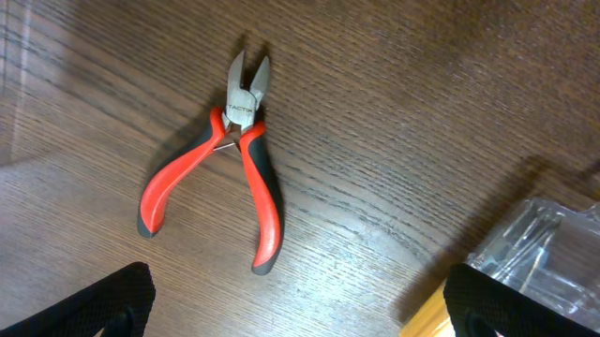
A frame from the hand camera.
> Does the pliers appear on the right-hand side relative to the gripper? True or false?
false
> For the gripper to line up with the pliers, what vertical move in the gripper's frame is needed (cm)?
Around 1.1 cm up, I think.
